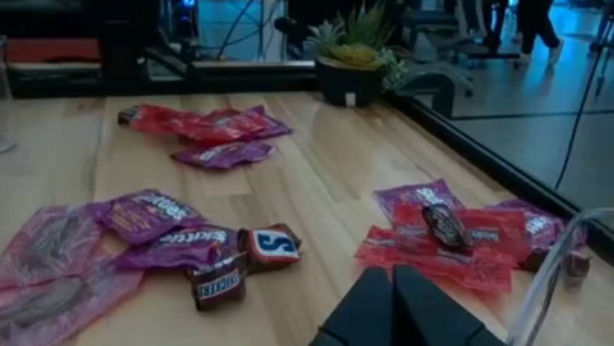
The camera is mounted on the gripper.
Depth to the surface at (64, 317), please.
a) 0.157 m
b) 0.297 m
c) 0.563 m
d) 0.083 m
b) 0.297 m
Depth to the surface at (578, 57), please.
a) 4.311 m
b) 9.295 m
a) 4.311 m
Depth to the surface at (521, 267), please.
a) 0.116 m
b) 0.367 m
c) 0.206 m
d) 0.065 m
b) 0.367 m
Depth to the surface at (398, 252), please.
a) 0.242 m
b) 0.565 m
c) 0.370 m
c) 0.370 m
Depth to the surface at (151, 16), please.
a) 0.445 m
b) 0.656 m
b) 0.656 m
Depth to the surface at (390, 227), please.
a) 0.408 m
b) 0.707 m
a) 0.408 m
